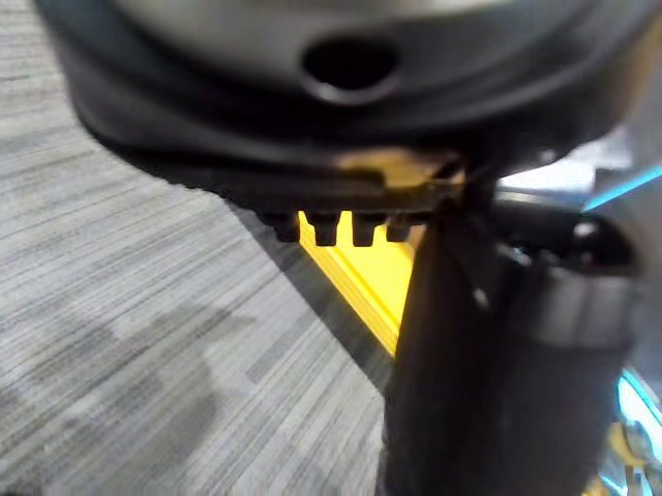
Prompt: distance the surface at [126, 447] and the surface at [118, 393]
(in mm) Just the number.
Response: 79

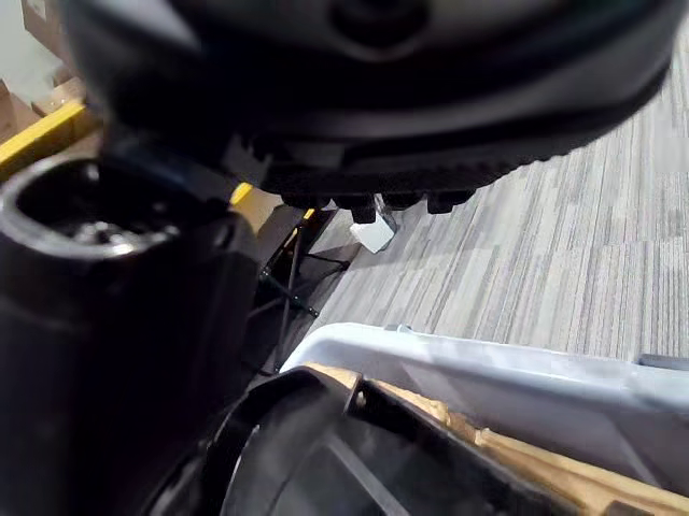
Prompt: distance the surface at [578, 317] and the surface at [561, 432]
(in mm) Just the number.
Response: 687

